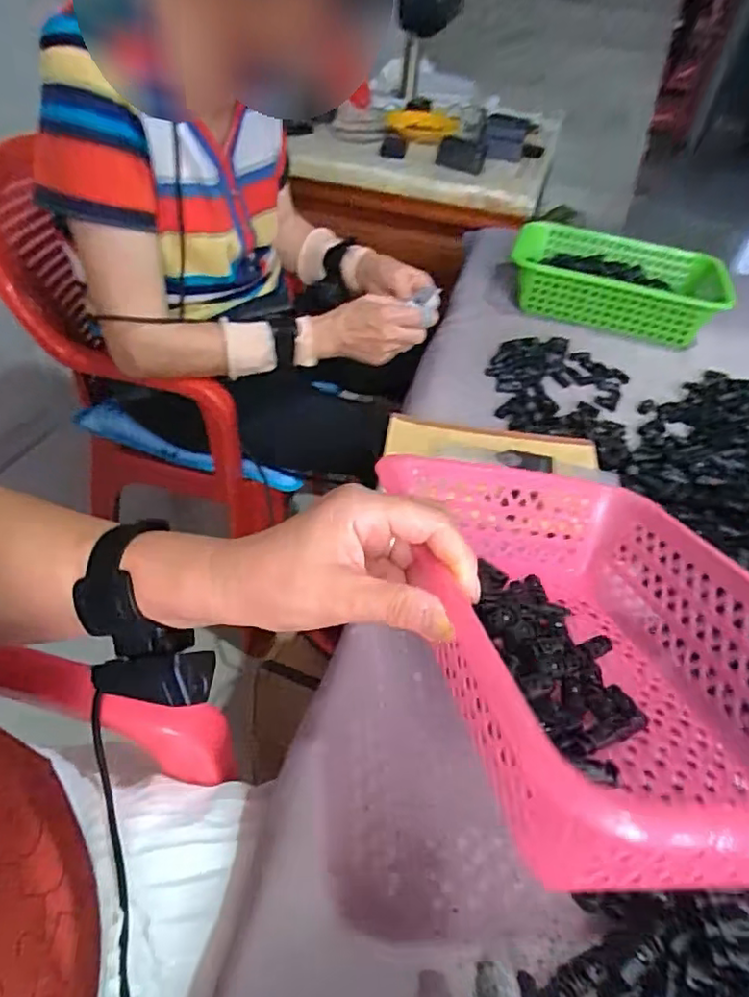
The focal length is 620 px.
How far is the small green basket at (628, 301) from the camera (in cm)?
93.0
